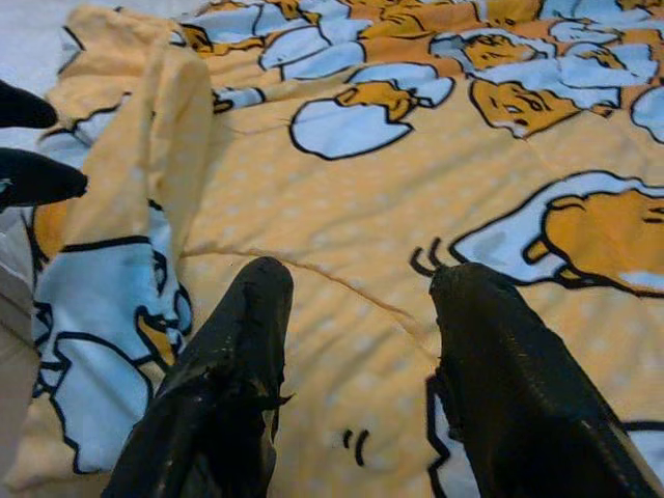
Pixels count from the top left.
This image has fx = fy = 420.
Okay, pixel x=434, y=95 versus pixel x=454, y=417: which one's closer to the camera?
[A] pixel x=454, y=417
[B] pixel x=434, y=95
[A]
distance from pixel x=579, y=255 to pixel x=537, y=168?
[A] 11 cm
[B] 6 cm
[A]
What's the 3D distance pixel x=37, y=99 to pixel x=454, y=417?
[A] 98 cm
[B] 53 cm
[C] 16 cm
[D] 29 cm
[D]
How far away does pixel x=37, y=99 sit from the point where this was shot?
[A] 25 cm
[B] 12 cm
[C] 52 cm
[A]
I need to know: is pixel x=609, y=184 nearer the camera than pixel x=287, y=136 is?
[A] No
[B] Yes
[B]
